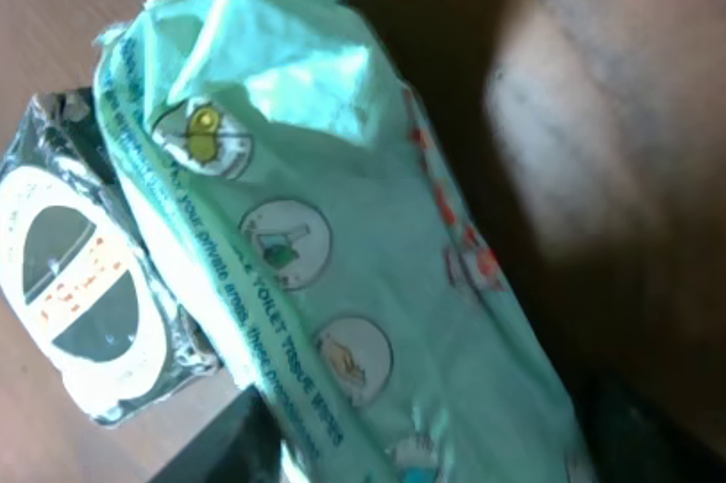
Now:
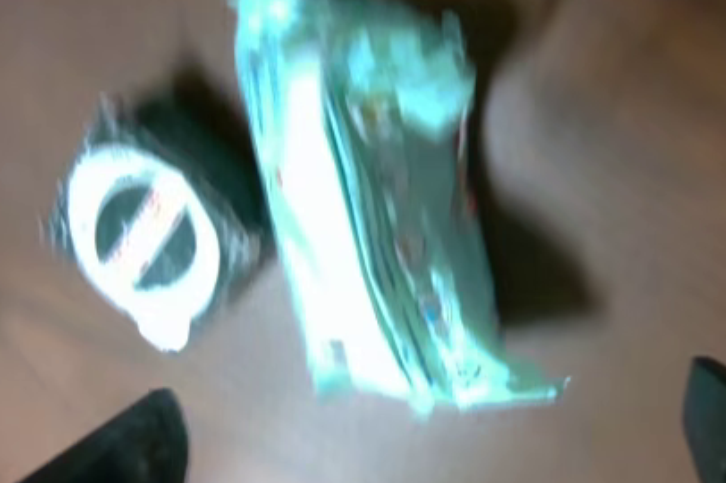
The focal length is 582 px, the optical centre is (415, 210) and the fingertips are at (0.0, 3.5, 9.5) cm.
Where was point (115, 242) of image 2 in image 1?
[42, 283]
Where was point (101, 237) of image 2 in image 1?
[27, 271]
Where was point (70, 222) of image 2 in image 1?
out of view
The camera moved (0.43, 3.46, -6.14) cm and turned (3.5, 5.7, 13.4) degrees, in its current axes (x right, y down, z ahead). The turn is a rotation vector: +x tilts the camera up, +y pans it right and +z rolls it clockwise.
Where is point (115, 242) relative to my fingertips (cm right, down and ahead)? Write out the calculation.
In image 1: (42, 283)
Lens distortion: small
Corrected for the turn = (42, 283) rotated by (-3.5, -5.7, -13.4) degrees = (-17, 425)
Shift in y = 425 - 242 = 183 px
Pixels from centre = 425 - 210 = 215 px
Depth = (focal length · move down - pixels from centre · move ahead) / shift = (582 · 3.46 - 215 · (-6.14)) / 183 = (2013.72 - (-1320.1)) / 183 = 3333.82 / 183 = 18.2 cm
Right of the camera = (x - centre x) · depth / focal length = (115 - 415) · 18.2 / 582 = -9.4 cm
Down from the camera = (y - centre y) · depth / focal length = (242 - 210) · 18.2 / 582 = 1.0 cm
Offset = (right, down, depth) - fingertips = (-9.4, 1.0, 18.2) - (0.0, 3.5, 9.5) = (-9.4, -2.5, 8.7) cm
If I closed now, would that point be between the fingertips? no
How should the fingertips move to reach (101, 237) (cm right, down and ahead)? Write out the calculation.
In image 1: (27, 271)
Lens distortion: small
Corrected for the turn = (27, 271) rotated by (-3.5, -5.7, -13.4) degrees = (-36, 417)
Shift in y = 417 - 237 = 180 px
Pixels from centre = 417 - 210 = 207 px
Depth = (focal length · move down - pixels from centre · move ahead) / shift = (582 · 3.46 - 207 · (-6.14)) / 180 = (2013.72 - (-1270.98)) / 180 = 3284.7 / 180 = 18.2 cm
Right of the camera = (x - centre x) · depth / focal length = (101 - 415) · 18.2 / 582 = -9.8 cm
Down from the camera = (y - centre y) · depth / focal length = (237 - 210) · 18.2 / 582 = 0.8 cm
Offset = (right, down, depth) - fingertips = (-9.8, 0.8, 18.2) - (0.0, 3.5, 9.5) = (-9.8, -2.7, 8.7) cm
If I closed now, would that point be between the fingertips? no
